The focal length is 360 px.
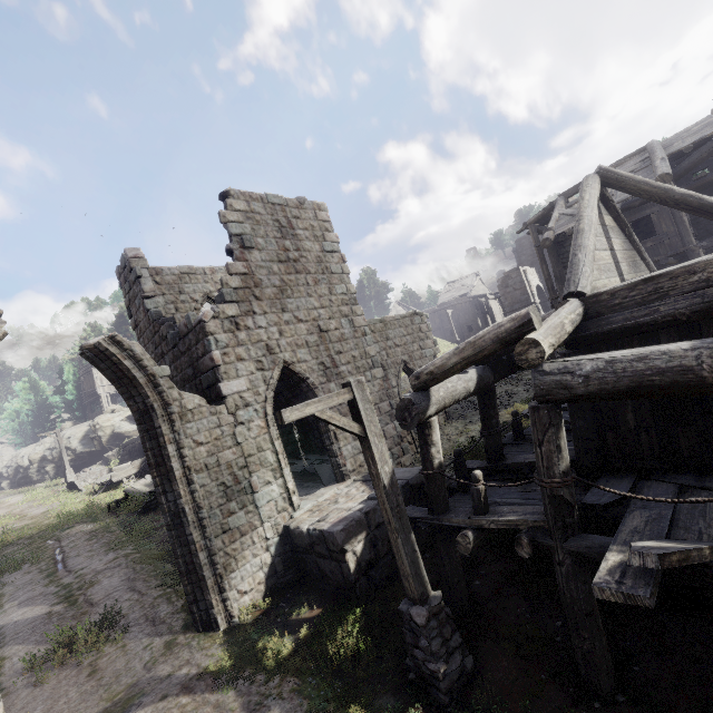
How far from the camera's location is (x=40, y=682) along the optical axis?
7.34 meters

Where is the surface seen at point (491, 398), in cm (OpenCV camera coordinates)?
(312, 96, 822)

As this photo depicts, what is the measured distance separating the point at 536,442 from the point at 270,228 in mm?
10058

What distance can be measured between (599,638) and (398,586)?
3922mm

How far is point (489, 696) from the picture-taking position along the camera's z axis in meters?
5.01

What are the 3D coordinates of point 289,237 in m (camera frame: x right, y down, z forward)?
(-2.28, -4.01, 12.05)

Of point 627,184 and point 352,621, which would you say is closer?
point 352,621

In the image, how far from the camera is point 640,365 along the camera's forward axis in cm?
396

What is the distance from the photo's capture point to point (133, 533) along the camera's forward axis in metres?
14.5

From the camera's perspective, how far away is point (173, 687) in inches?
253

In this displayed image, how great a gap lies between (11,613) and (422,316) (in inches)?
713

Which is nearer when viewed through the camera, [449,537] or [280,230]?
[449,537]

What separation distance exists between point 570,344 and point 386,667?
6.30 meters

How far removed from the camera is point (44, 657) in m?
7.77

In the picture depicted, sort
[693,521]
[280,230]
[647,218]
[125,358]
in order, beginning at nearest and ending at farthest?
[693,521] → [125,358] → [280,230] → [647,218]

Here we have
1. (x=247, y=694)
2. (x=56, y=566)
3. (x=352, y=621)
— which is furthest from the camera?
(x=56, y=566)

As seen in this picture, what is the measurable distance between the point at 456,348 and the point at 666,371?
2.76 metres

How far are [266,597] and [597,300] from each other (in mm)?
9527

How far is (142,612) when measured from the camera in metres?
9.00

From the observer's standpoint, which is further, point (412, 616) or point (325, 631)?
point (325, 631)

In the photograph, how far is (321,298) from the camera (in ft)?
40.4

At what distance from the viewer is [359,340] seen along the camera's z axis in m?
13.0

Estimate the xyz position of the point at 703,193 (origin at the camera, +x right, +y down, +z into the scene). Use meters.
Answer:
(17.05, -8.02, 17.52)
